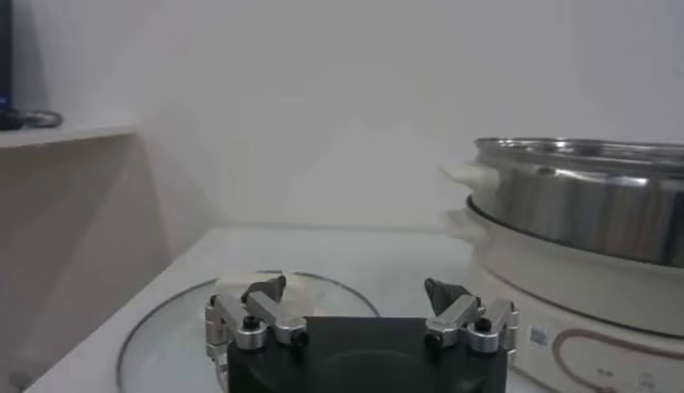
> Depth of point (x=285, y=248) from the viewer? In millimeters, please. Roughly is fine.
654
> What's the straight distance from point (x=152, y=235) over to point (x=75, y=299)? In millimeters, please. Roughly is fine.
277
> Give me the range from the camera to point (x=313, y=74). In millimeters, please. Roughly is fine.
693
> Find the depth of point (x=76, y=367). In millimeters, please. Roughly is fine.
363
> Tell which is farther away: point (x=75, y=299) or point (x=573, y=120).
point (x=75, y=299)
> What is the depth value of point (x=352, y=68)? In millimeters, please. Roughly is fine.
688
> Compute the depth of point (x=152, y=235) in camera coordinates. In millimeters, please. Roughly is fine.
794
